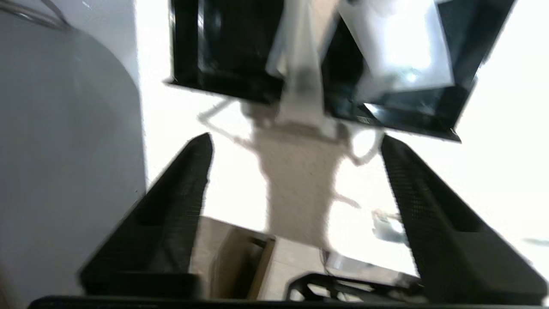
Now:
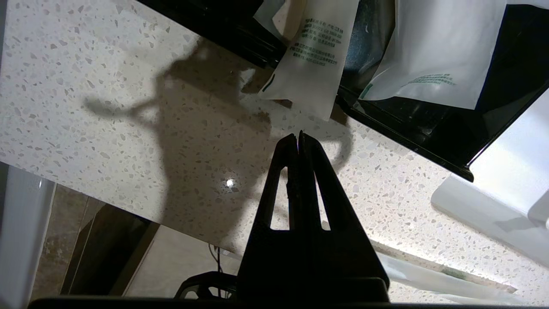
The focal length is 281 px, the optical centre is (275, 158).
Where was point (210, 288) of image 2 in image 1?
[308, 285]
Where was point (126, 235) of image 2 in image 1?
[250, 259]
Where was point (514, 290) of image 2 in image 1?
out of view
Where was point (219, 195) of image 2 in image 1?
[284, 200]
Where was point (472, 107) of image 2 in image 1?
[448, 82]
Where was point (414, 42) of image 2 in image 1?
[367, 54]
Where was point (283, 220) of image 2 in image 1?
[338, 211]
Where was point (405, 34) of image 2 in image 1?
[360, 51]
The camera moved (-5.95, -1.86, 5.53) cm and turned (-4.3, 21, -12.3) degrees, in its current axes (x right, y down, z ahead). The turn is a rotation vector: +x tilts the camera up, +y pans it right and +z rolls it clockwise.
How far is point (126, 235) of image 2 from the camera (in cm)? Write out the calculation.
Match in image 1: (250, 259)
Lens distortion: small
Corrected for the turn = (250, 259) rotated by (4.3, -21, 12.3) degrees = (118, 226)
Disparity in y = 226 - 235 = -9 px, too small to triangulate
Depth by eye: about 109.5 cm
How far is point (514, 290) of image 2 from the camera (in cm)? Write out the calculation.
Match in image 1: out of view, so can't triangulate
Depth by eye: about 27.8 cm
